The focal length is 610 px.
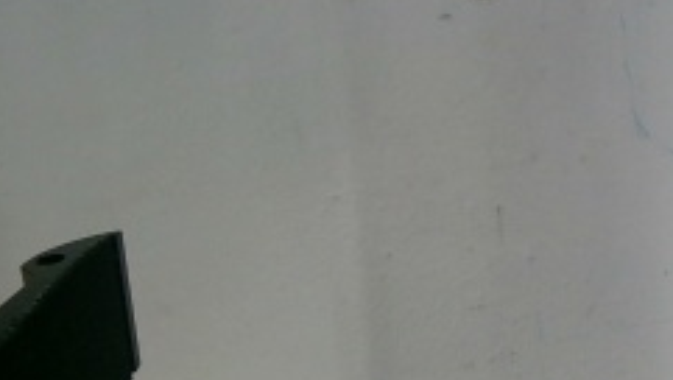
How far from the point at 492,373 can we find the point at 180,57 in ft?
0.641

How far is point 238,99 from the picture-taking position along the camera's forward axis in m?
0.256

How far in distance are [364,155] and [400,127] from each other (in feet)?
0.064

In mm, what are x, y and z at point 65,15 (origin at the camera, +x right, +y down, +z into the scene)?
(-109, -70, 251)

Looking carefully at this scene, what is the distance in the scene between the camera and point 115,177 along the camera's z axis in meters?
0.258

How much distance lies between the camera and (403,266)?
0.875 ft

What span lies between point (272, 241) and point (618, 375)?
173mm

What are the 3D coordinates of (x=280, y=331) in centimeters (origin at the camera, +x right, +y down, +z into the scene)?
(-2.5, 6.3, 26.8)

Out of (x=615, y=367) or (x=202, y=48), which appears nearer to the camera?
(x=202, y=48)

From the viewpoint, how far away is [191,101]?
25.6 centimetres

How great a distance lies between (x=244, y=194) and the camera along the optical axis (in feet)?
0.855

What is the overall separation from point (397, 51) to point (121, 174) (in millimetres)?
127

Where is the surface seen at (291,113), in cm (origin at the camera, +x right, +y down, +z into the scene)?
(-1.9, -3.2, 25.7)

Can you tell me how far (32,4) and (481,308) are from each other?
228 millimetres

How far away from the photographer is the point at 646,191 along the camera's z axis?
267mm

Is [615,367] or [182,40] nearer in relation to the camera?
[182,40]

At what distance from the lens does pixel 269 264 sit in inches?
10.41

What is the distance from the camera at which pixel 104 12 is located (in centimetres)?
25.1

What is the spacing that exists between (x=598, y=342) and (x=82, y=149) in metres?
0.244

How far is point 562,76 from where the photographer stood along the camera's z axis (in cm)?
26.0
